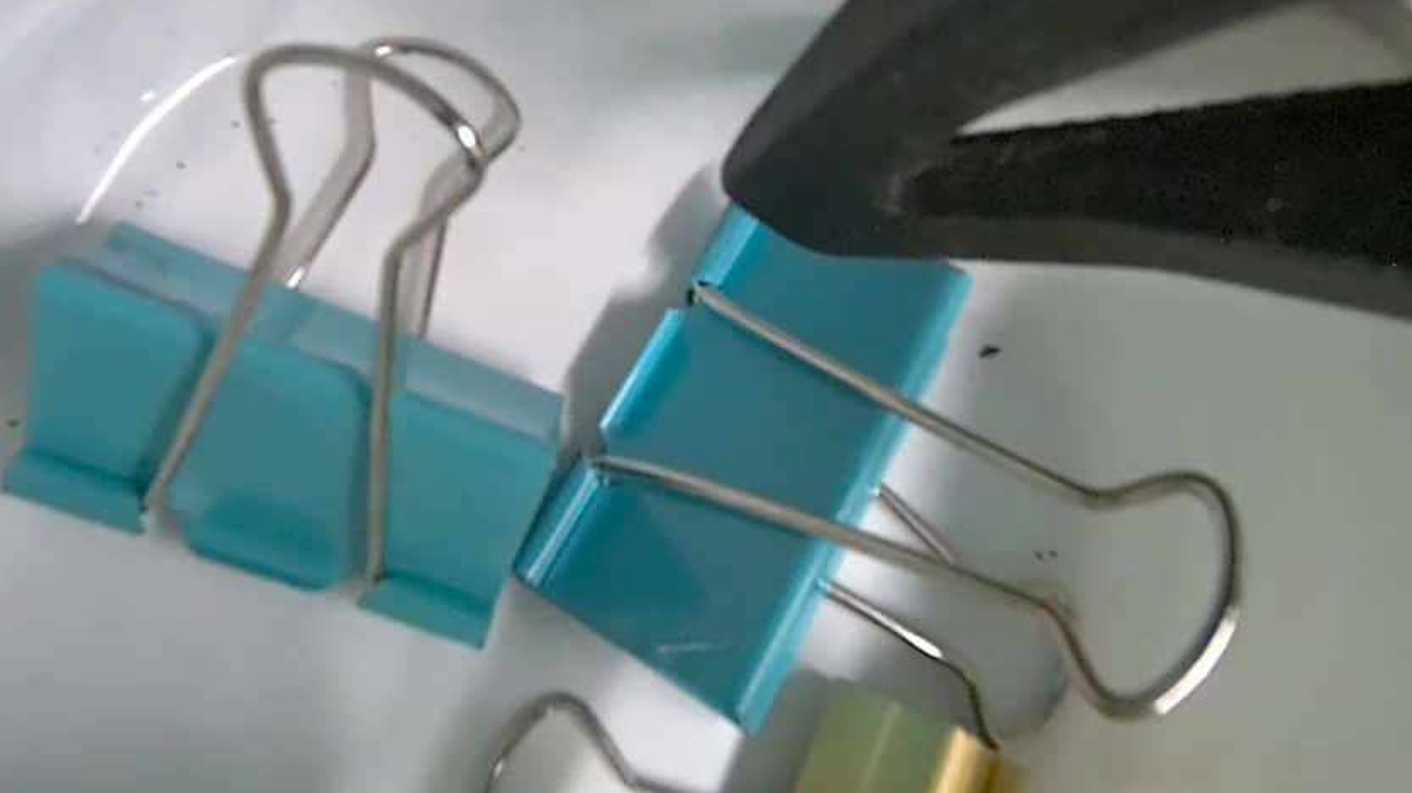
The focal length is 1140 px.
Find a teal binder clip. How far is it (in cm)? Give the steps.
Location: (251, 410)
Endpoints: (234, 564), (405, 39)
Size in the image = sqrt((405 - 234)**2 + (564 - 39)**2) = 552 px
Real size ~ 5.6 cm
Distance = focal length * real size / size in the image = 1140 * 5.6 / 552 = 11.6 cm
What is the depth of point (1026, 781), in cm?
14.3
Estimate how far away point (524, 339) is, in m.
0.134
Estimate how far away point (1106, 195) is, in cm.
9.1
